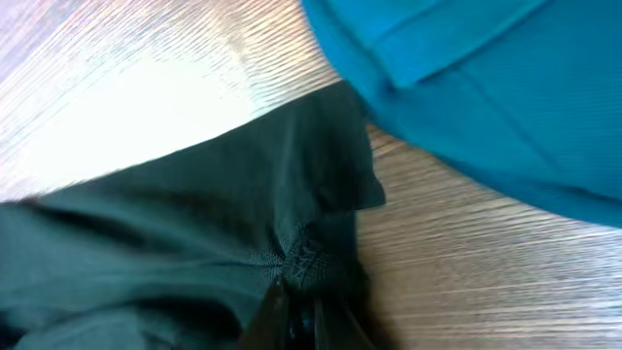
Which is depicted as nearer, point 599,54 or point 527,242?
point 599,54

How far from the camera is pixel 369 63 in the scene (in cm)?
11.4

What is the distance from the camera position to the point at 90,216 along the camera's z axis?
21.5 cm

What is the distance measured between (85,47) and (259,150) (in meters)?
0.144

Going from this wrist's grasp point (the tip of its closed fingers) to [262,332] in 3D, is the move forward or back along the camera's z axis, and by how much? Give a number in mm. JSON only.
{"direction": "back", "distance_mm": 34}

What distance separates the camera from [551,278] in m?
0.117

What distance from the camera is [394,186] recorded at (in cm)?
13.5

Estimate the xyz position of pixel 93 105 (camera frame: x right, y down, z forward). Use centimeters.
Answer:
(-14.0, -4.5, 20.5)

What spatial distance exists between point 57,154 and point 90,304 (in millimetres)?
116

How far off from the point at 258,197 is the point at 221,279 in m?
0.059

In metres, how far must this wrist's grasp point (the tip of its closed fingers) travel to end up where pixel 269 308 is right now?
0.027

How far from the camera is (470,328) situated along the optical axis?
132mm

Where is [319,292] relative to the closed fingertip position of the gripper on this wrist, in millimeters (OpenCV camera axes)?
(3, -5, -16)

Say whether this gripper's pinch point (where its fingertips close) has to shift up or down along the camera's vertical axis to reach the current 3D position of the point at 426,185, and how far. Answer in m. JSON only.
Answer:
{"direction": "up", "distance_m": 0.030}

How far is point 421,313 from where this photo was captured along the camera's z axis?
0.140 meters

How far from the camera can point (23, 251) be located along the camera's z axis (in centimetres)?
25.4

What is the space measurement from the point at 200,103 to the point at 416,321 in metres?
0.152

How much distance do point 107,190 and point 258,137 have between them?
0.122 m

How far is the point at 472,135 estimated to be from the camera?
0.103m

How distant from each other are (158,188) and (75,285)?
0.412ft

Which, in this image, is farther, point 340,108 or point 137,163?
point 137,163

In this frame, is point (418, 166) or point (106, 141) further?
point (106, 141)

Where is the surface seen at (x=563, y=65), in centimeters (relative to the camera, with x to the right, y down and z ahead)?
(7.1, -3.0, 8.7)

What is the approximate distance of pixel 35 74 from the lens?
0.225 meters

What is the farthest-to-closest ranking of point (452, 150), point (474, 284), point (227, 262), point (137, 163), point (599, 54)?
point (137, 163) → point (227, 262) → point (474, 284) → point (452, 150) → point (599, 54)

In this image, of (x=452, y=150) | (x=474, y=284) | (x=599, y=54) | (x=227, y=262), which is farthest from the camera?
(x=227, y=262)

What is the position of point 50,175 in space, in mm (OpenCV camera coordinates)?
(-199, 1, 240)
